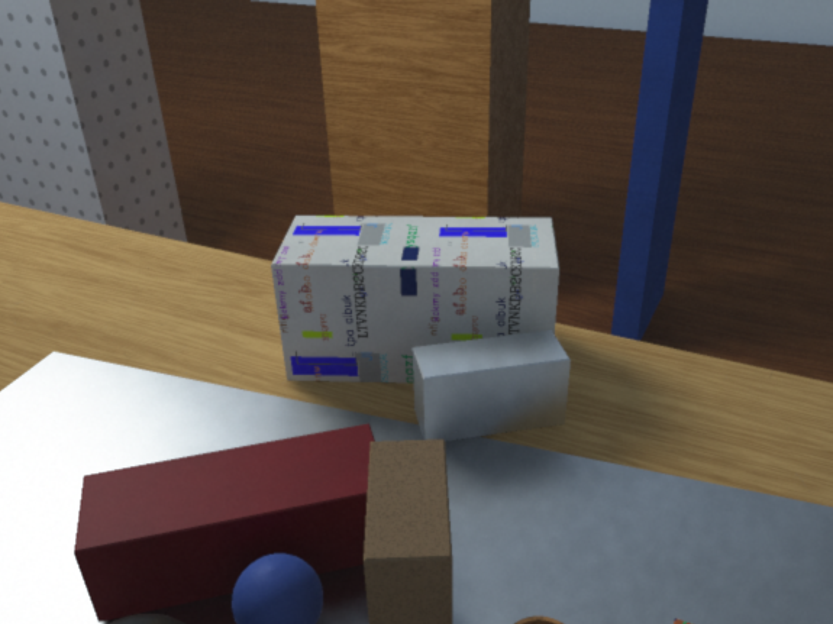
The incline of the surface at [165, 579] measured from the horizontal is 90 degrees.
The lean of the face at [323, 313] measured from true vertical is 0 degrees.
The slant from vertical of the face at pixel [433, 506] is 90 degrees.
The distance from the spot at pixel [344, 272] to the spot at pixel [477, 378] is 10.5 centimetres.
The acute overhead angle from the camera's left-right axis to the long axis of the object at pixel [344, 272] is 5 degrees.
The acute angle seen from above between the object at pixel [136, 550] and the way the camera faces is 77 degrees.
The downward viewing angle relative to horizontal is 30 degrees.
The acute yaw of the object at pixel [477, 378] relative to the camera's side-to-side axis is 11 degrees.
